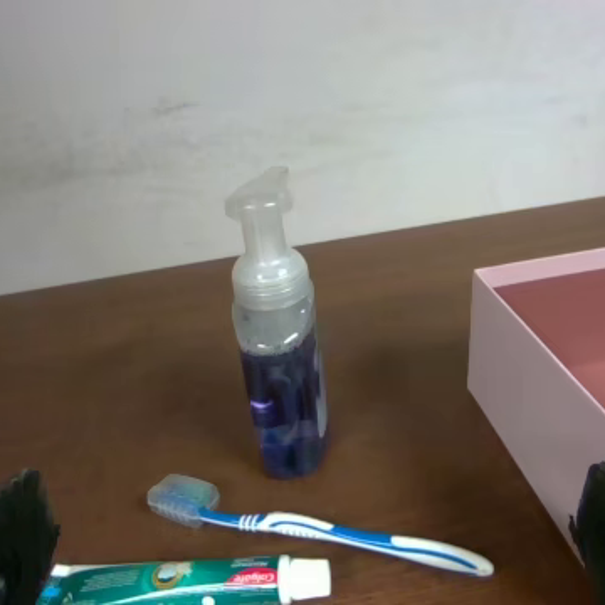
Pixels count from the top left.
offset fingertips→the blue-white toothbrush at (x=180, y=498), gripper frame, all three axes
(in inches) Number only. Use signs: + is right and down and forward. (-3.1, 6.4, 6.2)
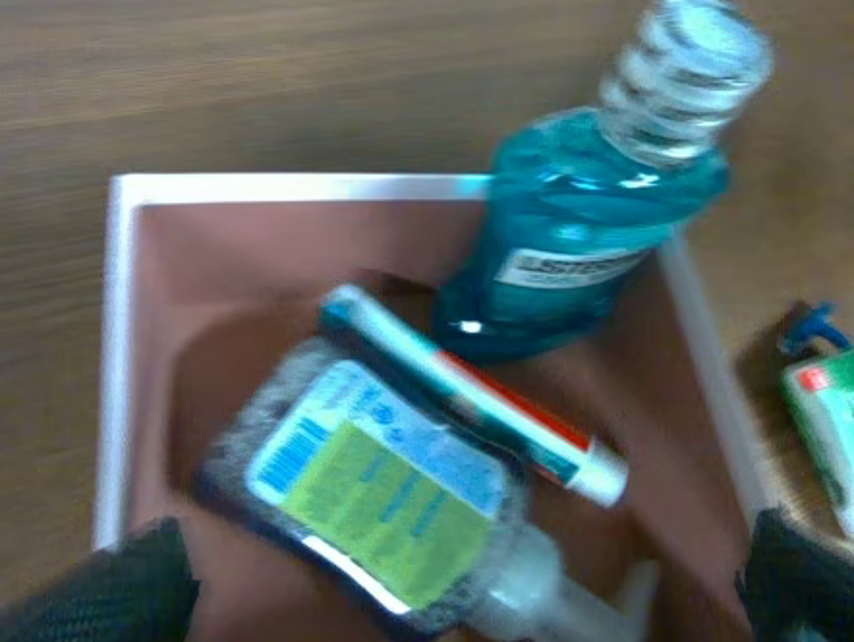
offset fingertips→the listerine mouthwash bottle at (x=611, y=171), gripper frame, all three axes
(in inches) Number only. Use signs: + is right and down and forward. (1.6, -1.3, 4.5)
